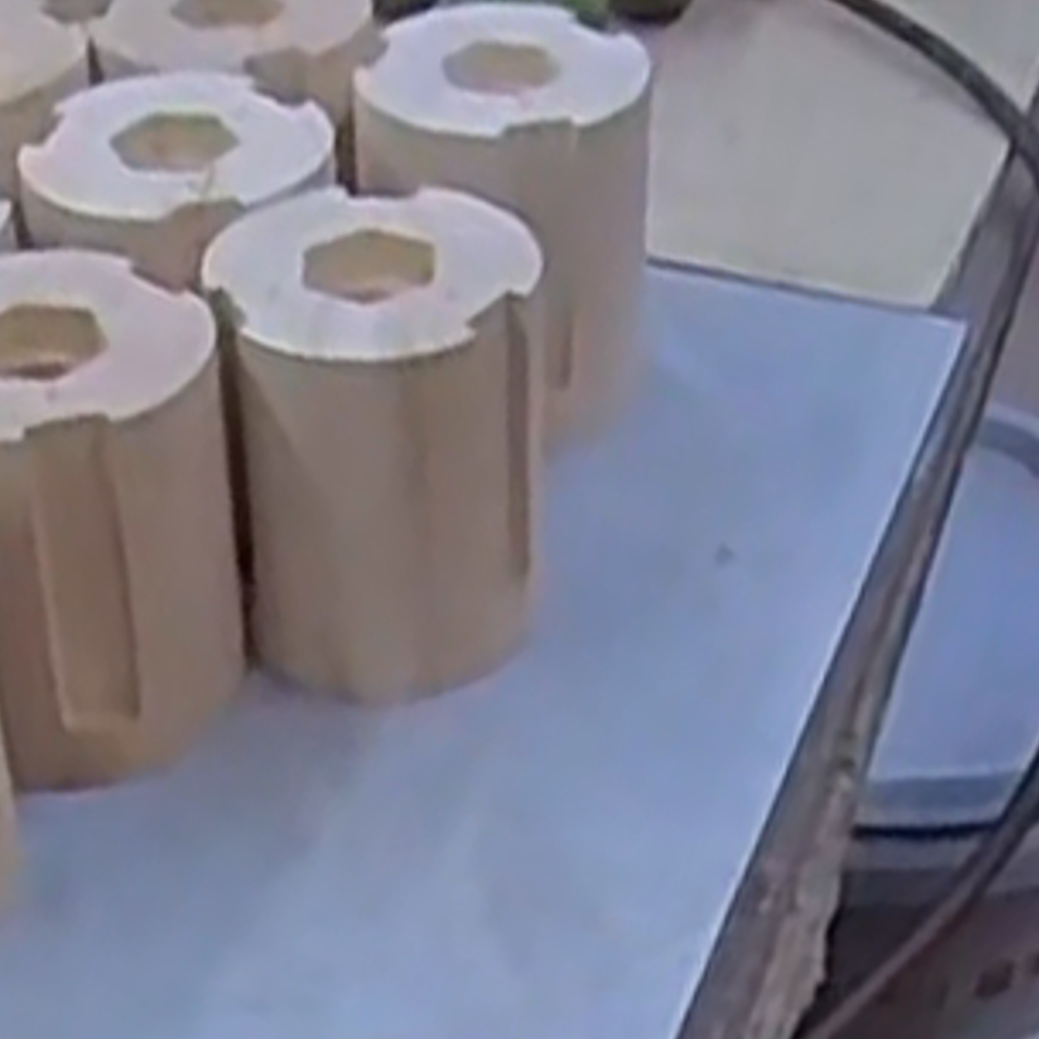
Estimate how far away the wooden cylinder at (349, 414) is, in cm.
59.1
